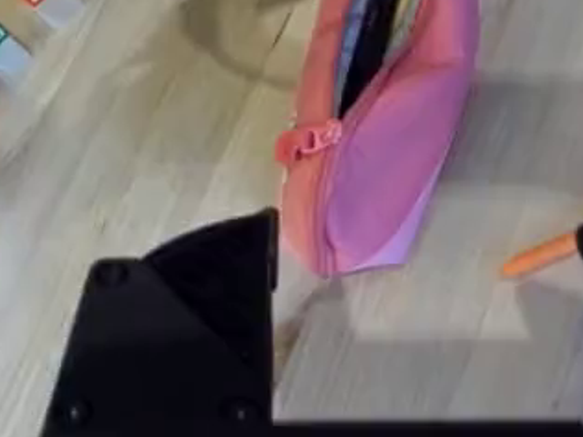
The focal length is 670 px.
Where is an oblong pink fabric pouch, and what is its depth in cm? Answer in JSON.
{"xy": [362, 152], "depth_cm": 32.4}
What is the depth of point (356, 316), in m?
0.38
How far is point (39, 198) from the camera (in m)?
0.45
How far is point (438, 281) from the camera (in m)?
0.38
